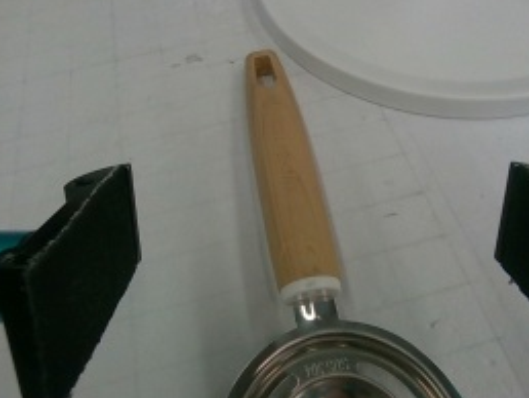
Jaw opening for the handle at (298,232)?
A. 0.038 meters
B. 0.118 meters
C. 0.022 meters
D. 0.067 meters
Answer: C
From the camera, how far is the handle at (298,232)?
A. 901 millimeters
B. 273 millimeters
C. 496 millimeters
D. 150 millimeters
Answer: D
